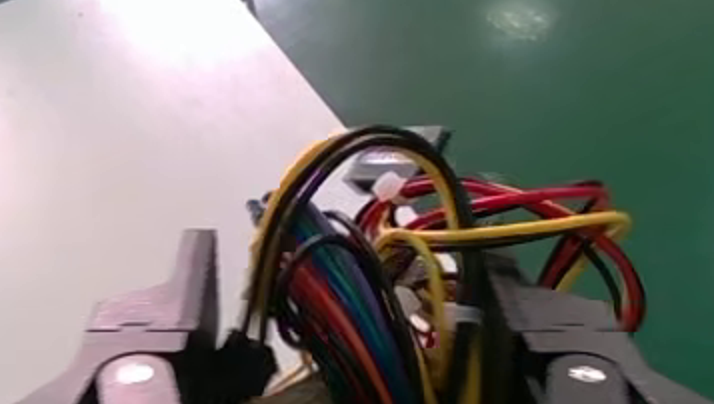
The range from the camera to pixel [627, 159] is 147.8 cm.
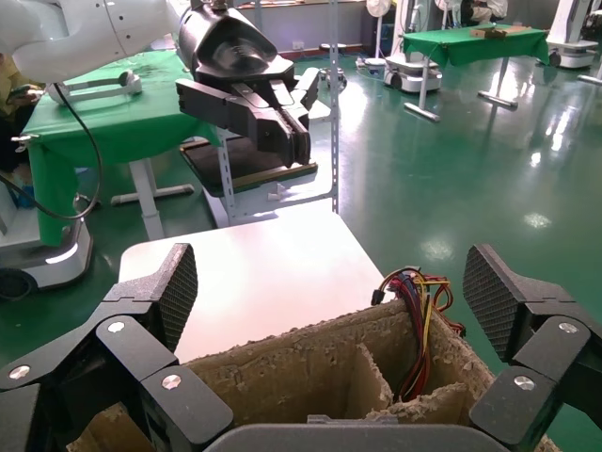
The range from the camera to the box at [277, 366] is 46.3 cm.
